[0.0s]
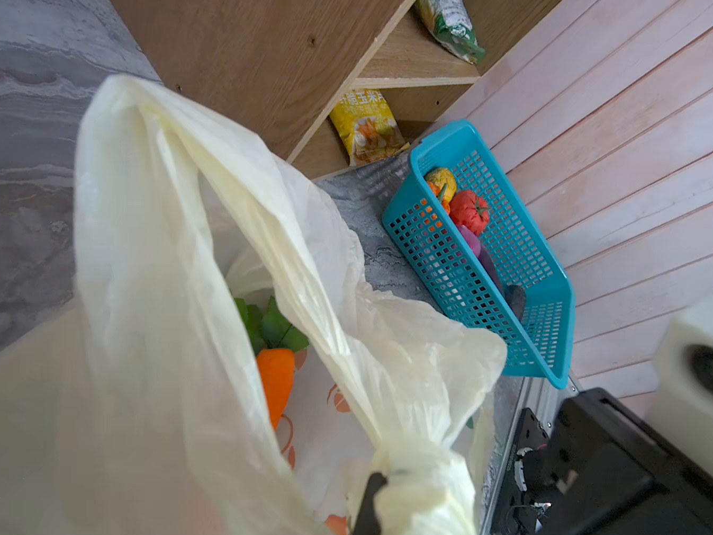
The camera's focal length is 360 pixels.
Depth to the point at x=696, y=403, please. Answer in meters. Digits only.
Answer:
0.105
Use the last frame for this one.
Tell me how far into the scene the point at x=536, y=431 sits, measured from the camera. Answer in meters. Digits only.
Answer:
0.526
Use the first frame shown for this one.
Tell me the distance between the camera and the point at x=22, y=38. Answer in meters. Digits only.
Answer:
0.318
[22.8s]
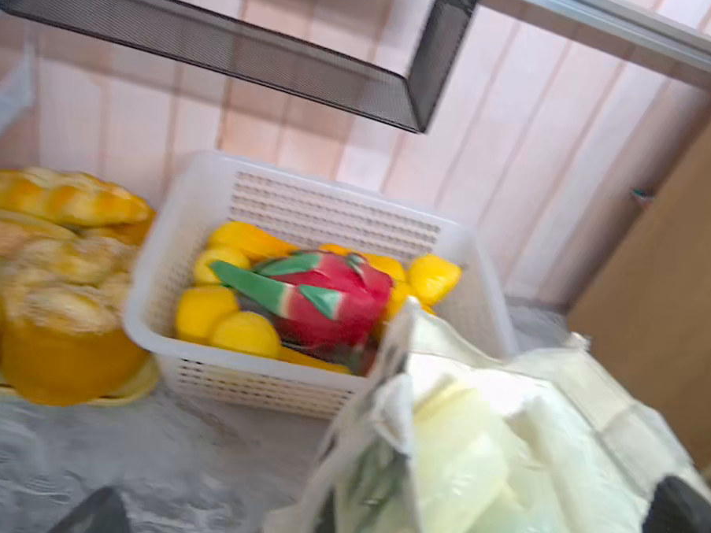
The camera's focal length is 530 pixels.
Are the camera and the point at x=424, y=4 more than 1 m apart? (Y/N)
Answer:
N
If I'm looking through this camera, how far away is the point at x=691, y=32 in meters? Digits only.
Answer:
0.514
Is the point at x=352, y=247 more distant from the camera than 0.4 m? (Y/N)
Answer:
Y
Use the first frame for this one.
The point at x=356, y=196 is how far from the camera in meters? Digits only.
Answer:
0.499
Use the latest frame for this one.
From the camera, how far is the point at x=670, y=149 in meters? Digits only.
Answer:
0.658
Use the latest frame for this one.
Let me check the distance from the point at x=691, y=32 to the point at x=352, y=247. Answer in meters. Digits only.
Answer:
0.434
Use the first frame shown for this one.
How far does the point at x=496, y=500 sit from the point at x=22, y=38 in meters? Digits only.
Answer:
0.653
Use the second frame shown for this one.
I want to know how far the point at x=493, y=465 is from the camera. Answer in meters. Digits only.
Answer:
0.301
